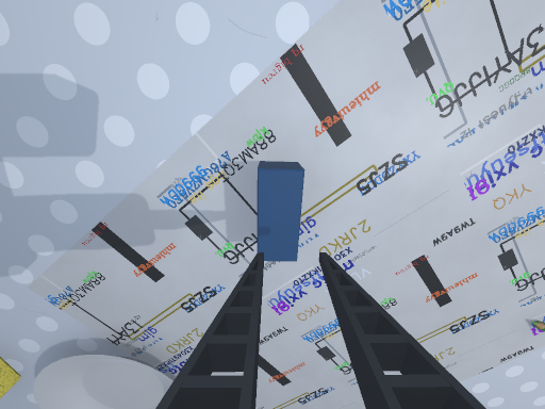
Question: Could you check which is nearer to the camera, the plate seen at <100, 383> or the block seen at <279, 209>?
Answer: Looks like the block.

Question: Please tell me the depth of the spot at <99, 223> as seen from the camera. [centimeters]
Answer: The depth is 17.9 centimeters.

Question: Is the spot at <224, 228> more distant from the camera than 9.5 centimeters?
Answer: yes

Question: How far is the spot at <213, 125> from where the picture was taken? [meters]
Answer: About 0.153 meters from the camera.

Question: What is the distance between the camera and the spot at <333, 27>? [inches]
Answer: About 5.3 inches from the camera.

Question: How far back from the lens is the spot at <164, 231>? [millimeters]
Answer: Somewhere near 183 millimeters.

